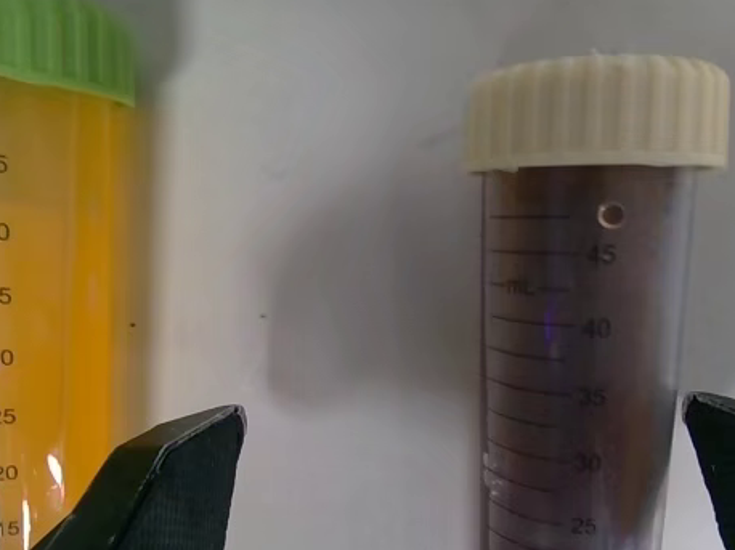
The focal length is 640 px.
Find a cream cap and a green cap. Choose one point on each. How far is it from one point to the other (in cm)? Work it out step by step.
Cream cap: at (578, 111), depth ≈ 7.4 cm
Green cap: at (10, 28), depth ≈ 8.2 cm
Difference in the image plane ≈ 7.3 cm
Depth difference = 8.2 - 7.4 = 0.8 cm
Total distance = √(difference in the image plane² + depth difference²) = √(7.3² + 0.8²) = 7.3 cm
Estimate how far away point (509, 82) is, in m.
0.077
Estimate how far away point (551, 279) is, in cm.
8.0
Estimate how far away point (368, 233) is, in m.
0.105
